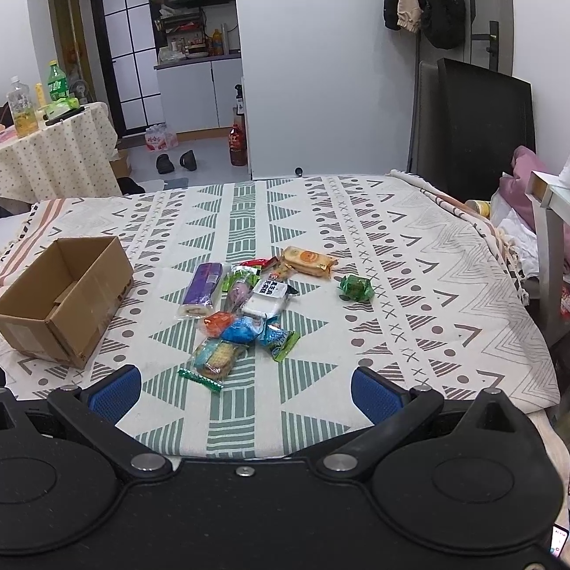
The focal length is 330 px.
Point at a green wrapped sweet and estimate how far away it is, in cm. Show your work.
Position in the image: (357, 287)
Edge pixels: (338, 286), (374, 291)
Size in pixels = sqrt((374 - 338)**2 + (291 - 286)**2) = 36 px
Actual size ~ 5.3 cm
Distance = focal length * actual size / size in pixels = 330 * 5.3 / 36 = 48.6 cm
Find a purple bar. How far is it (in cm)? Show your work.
Position in the image: (203, 283)
Edge pixels: (189, 285), (220, 297)
Size in pixels = sqrt((220 - 189)**2 + (297 - 285)**2) = 33 px
Actual size ~ 5.2 cm
Distance = focal length * actual size / size in pixels = 330 * 5.2 / 33 = 52.0 cm
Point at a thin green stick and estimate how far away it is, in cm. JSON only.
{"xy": [200, 379], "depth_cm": 39.1}
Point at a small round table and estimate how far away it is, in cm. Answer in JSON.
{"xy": [48, 158], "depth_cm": 89.2}
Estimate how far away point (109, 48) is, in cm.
248.5
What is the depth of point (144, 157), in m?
2.500
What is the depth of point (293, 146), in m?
1.666
